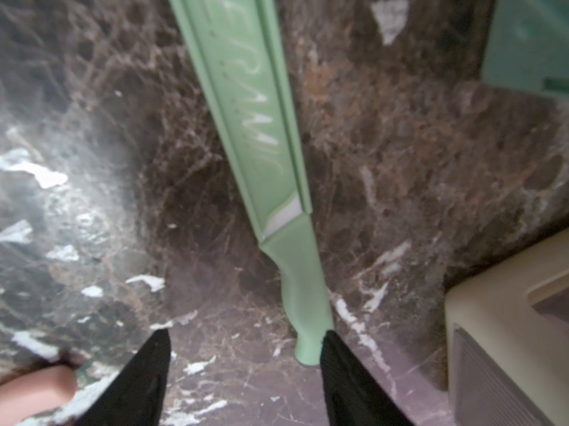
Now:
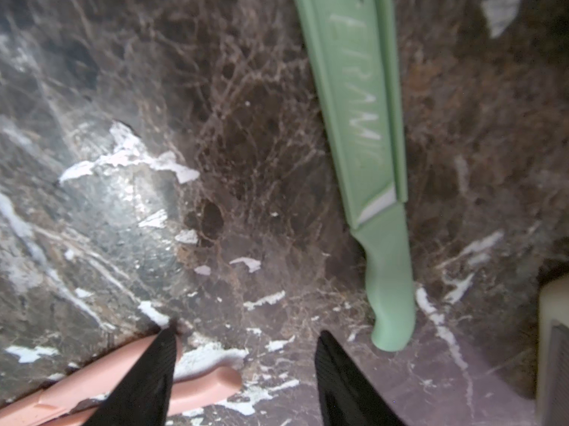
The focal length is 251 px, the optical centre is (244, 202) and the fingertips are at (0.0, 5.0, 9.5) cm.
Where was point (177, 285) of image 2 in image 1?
[62, 310]
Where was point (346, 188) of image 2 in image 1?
[245, 198]
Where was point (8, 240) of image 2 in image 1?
out of view
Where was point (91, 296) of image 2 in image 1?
out of view
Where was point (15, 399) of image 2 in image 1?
out of view
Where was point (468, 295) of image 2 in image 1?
[384, 303]
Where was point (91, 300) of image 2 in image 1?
out of view
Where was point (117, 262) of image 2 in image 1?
out of view
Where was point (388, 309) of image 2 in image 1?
[306, 323]
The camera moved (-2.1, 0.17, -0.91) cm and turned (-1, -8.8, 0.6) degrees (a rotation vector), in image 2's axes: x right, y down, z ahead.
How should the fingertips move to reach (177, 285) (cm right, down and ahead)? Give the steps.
Same point in image 1: (62, 310)
Lens distortion: small
Without the rotation = (62, 310) rotated by (1, 8.8, -0.6) degrees = (117, 297)
Disparity in x = 117 - 177 = -60 px
Pixels from centre = 117 - 244 = -127 px
Depth = (focal length · move right - pixels from centre · move ahead) / disparity = (251 · (-2.1) - (-127) · (-0.91)) / (-60) = (-527.1 - 115.57) / (-60) = -642.67 / (-60) = 10.7 cm
Right of the camera ≈ -2.9 cm
Down from the camera ≈ 3.3 cm
From the fingertips = (right, down, depth) - fingertips = (-2.9, 3.3, 10.7) - (0.0, 5.0, 9.5) = (-2.9, -1.7, 1.2) cm
Between the fingers? no
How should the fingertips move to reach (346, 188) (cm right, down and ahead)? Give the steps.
Same point in image 1: (245, 198)
Lens distortion: small
Without the rotation = (245, 198) rotated by (1, 8.8, -0.6) degrees = (284, 193)
Disparity in x = 284 - 346 = -62 px
Pixels from centre = 284 - 244 = 40 px
Depth = (focal length · move right - pixels from centre · move ahead) / disparity = (251 · (-2.1) - 40 · (-0.91)) / (-62) = (-527.1 - (-36.4)) / (-62) = -490.7 / (-62) = 7.9 cm
Right of the camera = (x - centre x) · depth / focal length = (346 - 244) · 7.9 / 251 = 3.2 cm
Down from the camera = (y - centre y) · depth / focal length = (188 - 202) · 7.9 / 251 = -0.4 cm
From the fingertips = (right, down, depth) - fingertips = (3.2, -0.4, 7.9) - (0.0, 5.0, 9.5) = (3.2, -5.4, -1.6) cm
Between the fingers? no
